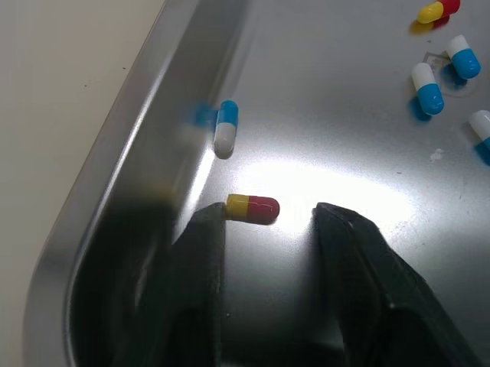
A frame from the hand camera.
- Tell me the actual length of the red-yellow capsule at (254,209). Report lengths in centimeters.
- ~1.8cm
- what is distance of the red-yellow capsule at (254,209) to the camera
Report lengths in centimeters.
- ~10.2cm
